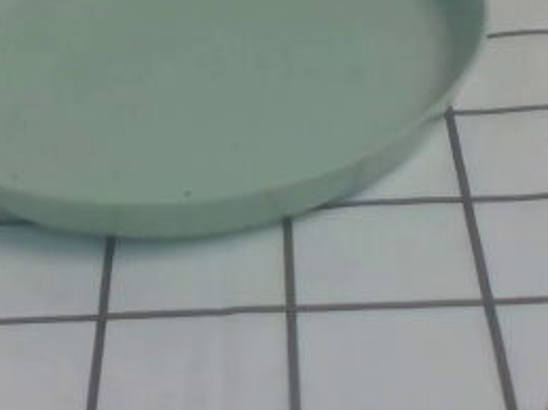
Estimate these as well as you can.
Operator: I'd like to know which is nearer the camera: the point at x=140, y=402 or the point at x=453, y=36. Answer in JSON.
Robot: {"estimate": "point at x=140, y=402"}
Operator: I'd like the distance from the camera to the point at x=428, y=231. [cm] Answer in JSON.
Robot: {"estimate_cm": 35.7}
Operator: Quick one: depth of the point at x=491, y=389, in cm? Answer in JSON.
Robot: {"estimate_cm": 30.9}
